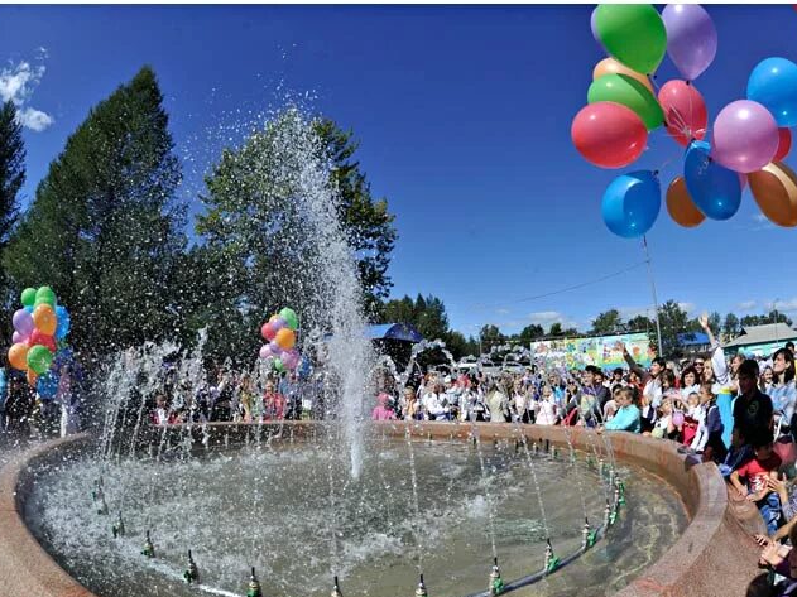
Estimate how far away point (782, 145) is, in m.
4.535
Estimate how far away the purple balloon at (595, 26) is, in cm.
473.4
